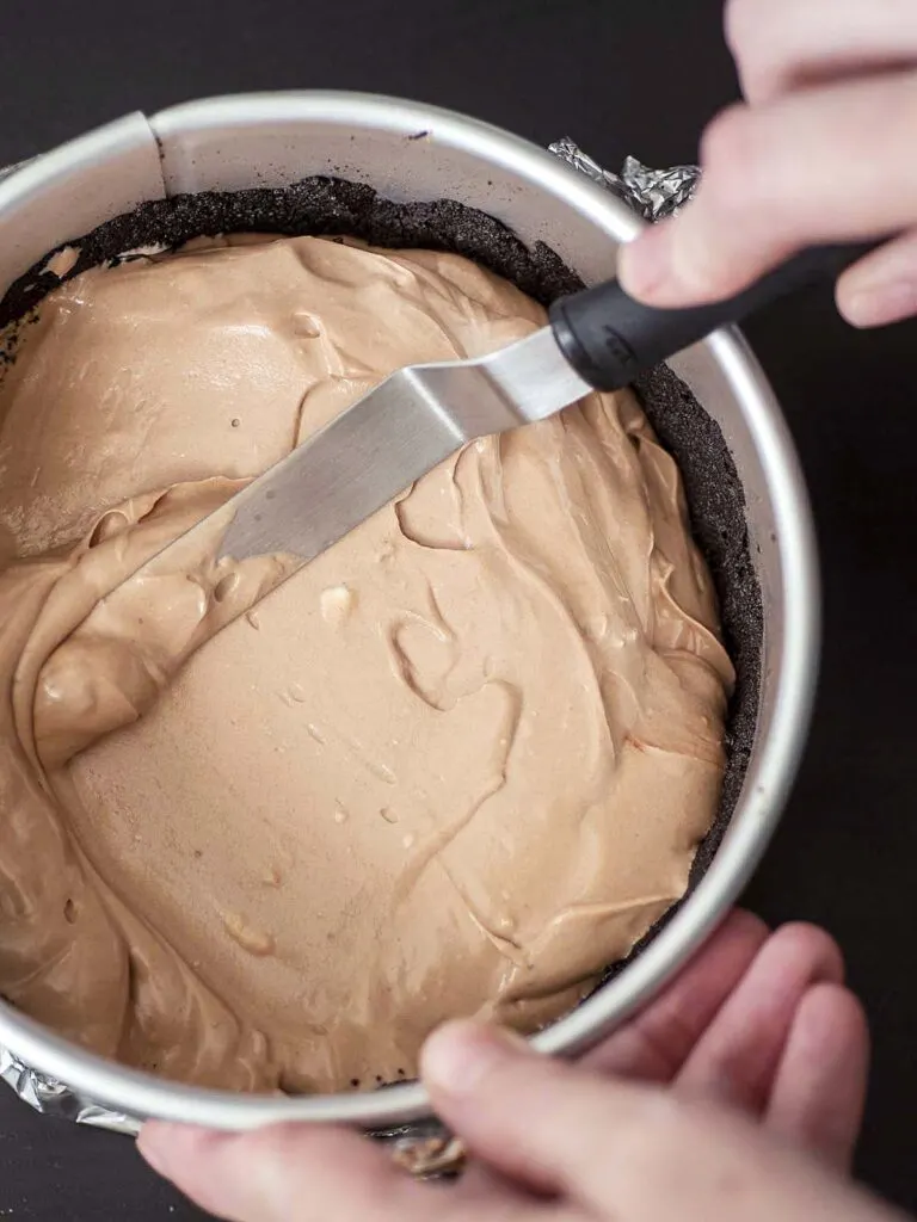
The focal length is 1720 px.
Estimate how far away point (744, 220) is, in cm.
36.1
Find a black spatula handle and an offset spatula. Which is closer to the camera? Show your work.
Black spatula handle: pixel (663, 334), depth ≈ 40.8 cm
Offset spatula: pixel (462, 418), depth ≈ 46.4 cm
Compare the depths: 40.8 < 46.4
Closer to the camera: black spatula handle
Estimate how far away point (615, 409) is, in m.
0.51
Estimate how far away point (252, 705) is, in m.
0.49
